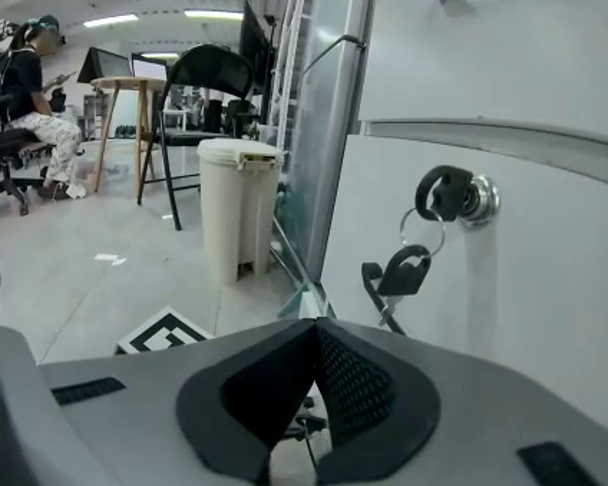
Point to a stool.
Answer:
(124, 83)

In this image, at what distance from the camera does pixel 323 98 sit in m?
0.46

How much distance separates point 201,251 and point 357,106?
2.296 feet

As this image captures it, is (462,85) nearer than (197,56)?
Yes

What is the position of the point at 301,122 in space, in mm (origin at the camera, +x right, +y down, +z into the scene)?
(-11, -419, 683)

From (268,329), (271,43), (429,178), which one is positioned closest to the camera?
(429,178)

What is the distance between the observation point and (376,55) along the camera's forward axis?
5.57 inches

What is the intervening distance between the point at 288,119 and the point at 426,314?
102.1cm

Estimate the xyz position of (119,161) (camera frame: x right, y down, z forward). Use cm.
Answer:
(-164.3, -66.2, 151.5)

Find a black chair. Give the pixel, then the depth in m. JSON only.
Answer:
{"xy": [210, 75], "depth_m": 0.724}

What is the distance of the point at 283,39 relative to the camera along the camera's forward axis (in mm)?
1347

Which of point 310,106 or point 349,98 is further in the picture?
point 310,106

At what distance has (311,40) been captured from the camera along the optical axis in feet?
1.86

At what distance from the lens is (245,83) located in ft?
2.94

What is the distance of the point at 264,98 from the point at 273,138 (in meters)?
1.39

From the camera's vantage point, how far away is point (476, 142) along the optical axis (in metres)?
0.08

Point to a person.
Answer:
(42, 124)

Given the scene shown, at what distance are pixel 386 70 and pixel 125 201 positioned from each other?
4.784 feet

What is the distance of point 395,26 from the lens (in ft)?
0.37

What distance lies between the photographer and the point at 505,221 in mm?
61
